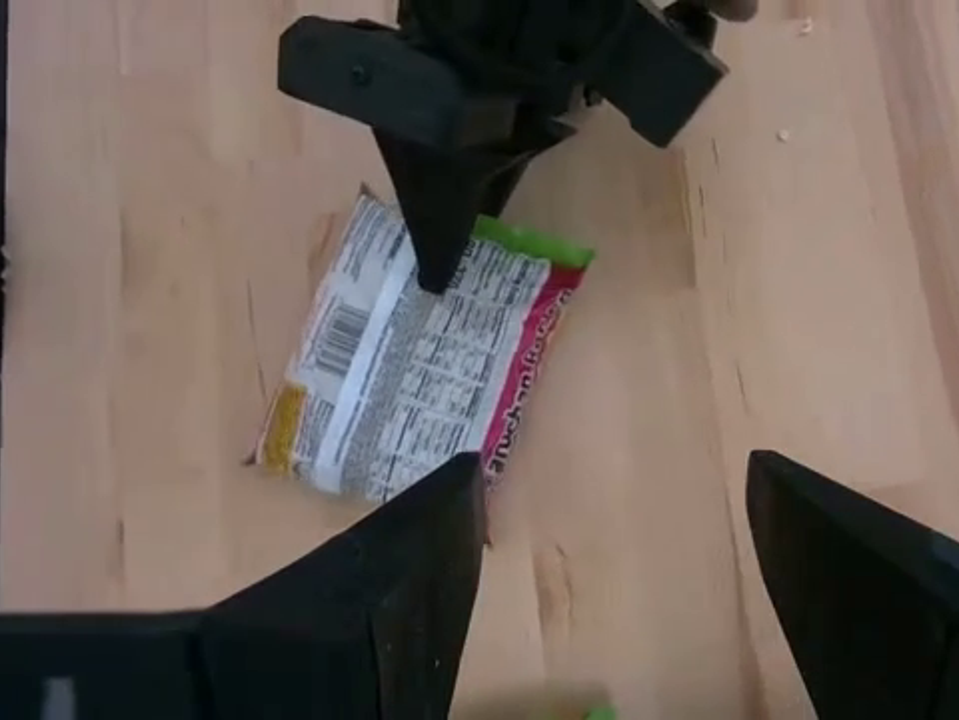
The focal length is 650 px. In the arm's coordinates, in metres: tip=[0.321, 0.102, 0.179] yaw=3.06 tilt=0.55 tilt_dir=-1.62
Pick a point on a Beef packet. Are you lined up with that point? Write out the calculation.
Beef packet: pixel (414, 367)
Spot straight below the gripper: (594, 486)
Offset right in the image ≈ -0.074 m
Offset up in the image ≈ 0.047 m
Image right, in the arm's axes = (cos(yaw), sin(yaw)) = (cos(3.06), sin(3.06)) = (-0.997, 0.082)
Image up, in the arm's axes = (-sin(yaw), cos(yaw)) = (-0.082, -0.997)
Move = offset right · image right + offset up · image up = -0.074 · (-0.997, 0.082) + 0.047 · (-0.082, -0.997) = (0.070, -0.053) m
New position = tip + move = (0.321, 0.102) + (0.070, -0.053) = (0.391, 0.049) m
Length of the move = √(0.070² + (-0.053)²) = 0.088 m
Lined up (within 0.02 m)? 0.088 ≥ 0.02, so no
